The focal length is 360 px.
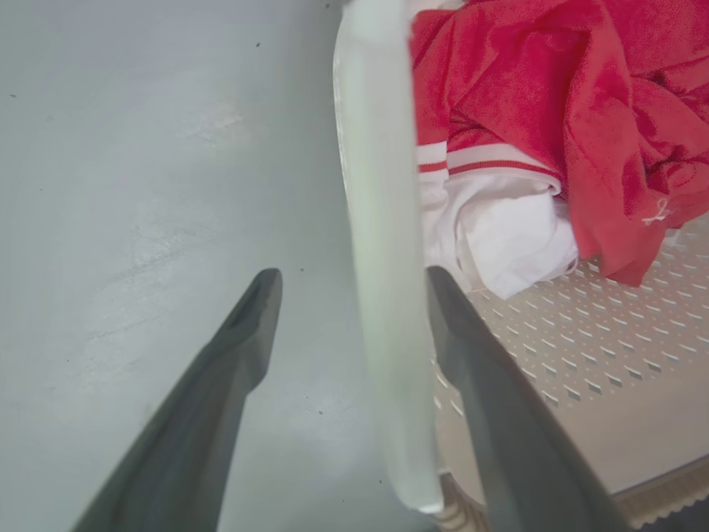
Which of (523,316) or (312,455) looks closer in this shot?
(523,316)

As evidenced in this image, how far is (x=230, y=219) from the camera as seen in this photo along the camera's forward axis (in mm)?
236

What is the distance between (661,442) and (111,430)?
350 millimetres

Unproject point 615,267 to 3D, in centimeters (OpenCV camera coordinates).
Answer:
(16.3, 0.1, 21.9)

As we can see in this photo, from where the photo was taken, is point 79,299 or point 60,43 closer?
point 60,43

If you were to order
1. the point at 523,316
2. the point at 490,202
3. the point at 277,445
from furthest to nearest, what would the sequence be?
the point at 277,445
the point at 523,316
the point at 490,202

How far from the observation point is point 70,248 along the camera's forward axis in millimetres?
230

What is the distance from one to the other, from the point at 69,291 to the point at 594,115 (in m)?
0.321

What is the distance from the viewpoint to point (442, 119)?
0.184m

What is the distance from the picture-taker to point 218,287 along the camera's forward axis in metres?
0.246

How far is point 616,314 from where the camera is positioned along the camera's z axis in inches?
9.13

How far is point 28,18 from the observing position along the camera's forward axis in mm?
184

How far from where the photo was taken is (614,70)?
0.151 metres

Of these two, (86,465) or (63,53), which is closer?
(63,53)

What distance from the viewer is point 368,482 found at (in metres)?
0.339

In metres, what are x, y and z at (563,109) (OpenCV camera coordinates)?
(0.100, -0.075, 0.167)

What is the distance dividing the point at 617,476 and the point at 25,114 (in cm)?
35.1

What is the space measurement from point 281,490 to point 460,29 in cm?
37.1

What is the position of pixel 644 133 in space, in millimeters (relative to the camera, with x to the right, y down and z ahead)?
(157, -72, 186)

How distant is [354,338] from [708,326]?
0.229m

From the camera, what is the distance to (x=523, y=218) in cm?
18.8

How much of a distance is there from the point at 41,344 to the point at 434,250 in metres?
0.276

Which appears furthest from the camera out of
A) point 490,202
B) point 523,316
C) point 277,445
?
point 277,445
